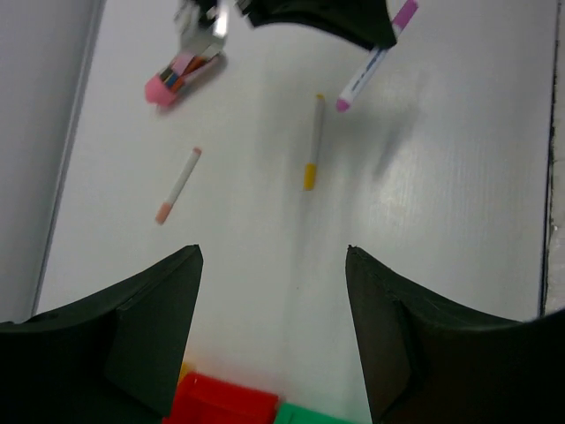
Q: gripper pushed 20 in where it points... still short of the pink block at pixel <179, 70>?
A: nope
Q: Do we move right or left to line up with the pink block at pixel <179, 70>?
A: left
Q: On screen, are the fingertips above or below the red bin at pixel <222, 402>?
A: above
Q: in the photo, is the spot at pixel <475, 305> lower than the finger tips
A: yep
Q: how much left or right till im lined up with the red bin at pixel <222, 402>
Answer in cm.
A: 6.3 cm to the left
